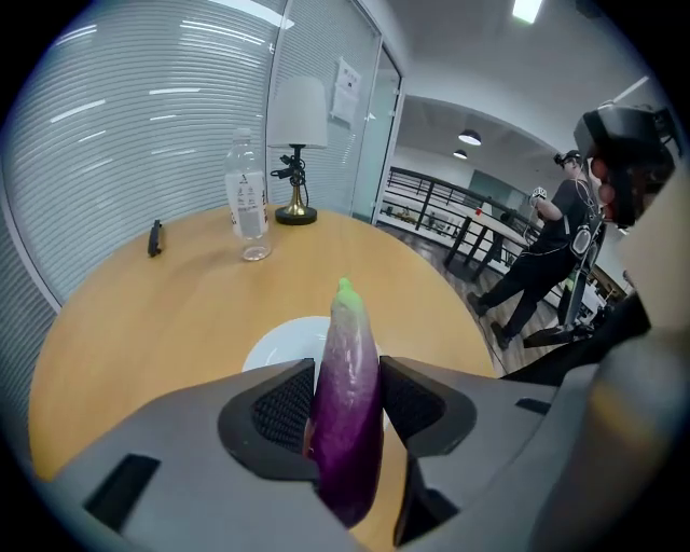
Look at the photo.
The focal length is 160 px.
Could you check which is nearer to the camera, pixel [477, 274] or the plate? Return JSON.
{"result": "plate"}
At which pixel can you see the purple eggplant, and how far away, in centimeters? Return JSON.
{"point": [348, 405], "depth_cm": 7}
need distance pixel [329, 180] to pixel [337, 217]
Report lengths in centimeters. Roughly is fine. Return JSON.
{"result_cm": 91}
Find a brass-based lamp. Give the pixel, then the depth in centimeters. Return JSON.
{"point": [295, 141], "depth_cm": 30}
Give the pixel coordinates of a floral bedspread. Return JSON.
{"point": null}
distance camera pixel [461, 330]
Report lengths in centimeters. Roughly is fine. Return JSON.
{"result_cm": 23}
